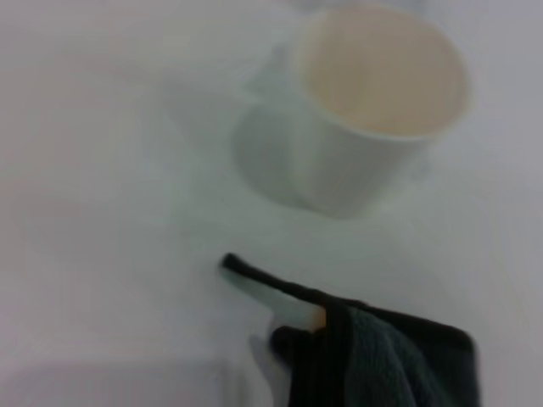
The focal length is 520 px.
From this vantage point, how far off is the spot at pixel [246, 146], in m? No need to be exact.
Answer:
0.27 m
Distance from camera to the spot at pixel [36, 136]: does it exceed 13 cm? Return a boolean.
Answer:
true
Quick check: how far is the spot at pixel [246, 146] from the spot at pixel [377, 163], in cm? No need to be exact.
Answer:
9 cm
